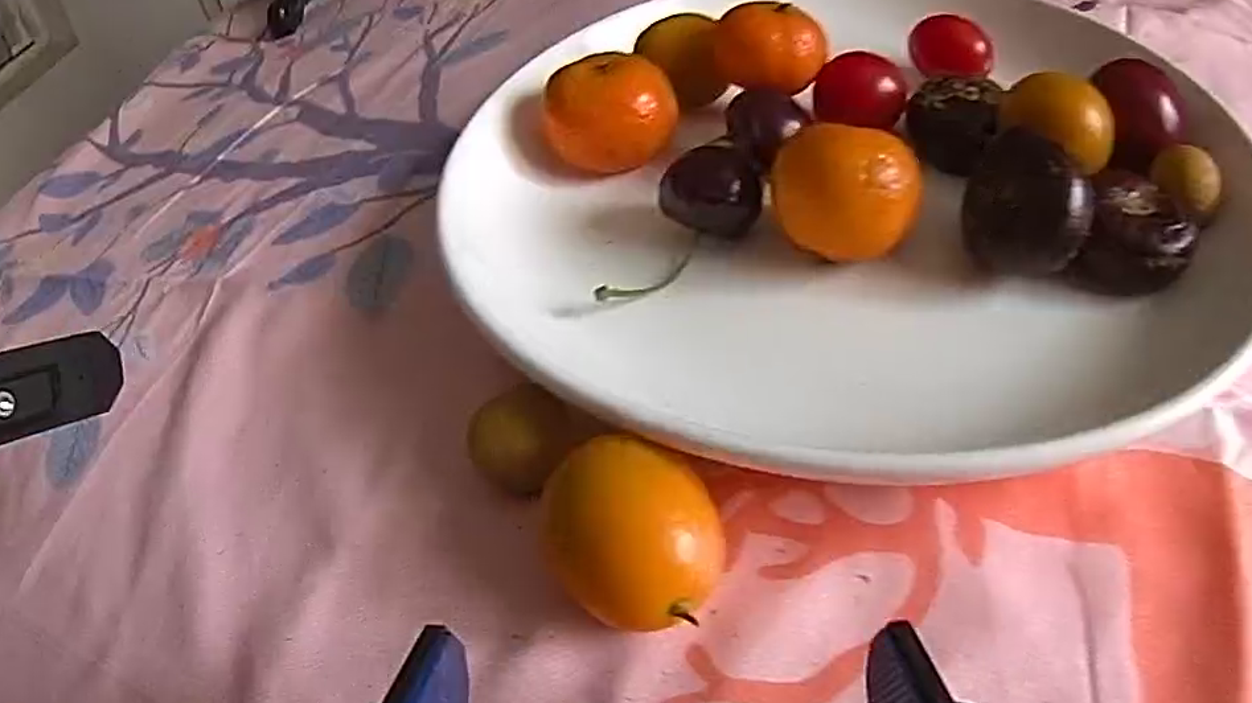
How broad is the orange-yellow fruit located at x=635, y=546? Measure in cm. A rough figure will do.
approximately 4 cm
Let me know the depth of the orange-yellow fruit located at x=635, y=546. Measure in cm. A rough figure will do.
approximately 15 cm
What distance separates the plate located at x=907, y=366 from the orange-yellow fruit located at x=635, y=546? Measure in cm. A rough figure will do.
approximately 9 cm
